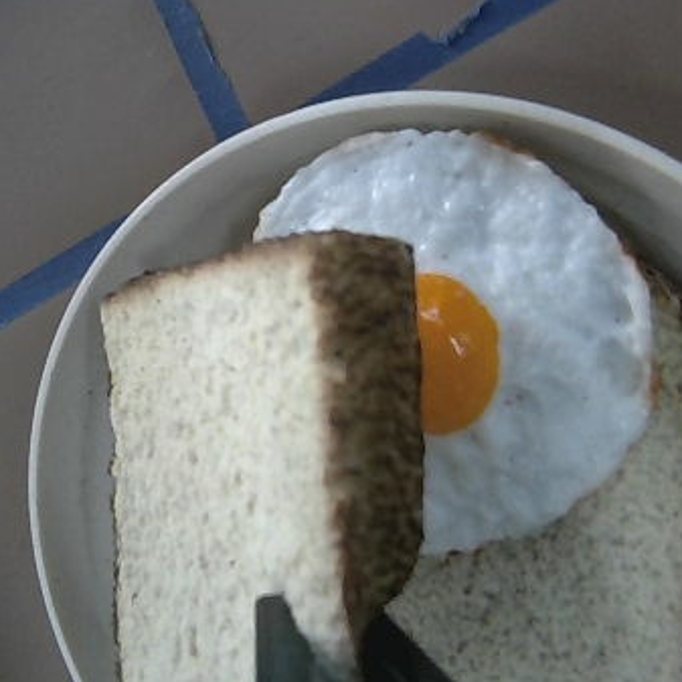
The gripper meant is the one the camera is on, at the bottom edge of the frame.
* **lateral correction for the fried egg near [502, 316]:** right
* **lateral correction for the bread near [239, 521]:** left
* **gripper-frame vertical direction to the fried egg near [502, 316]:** up
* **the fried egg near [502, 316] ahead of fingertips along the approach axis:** 1.3 inches
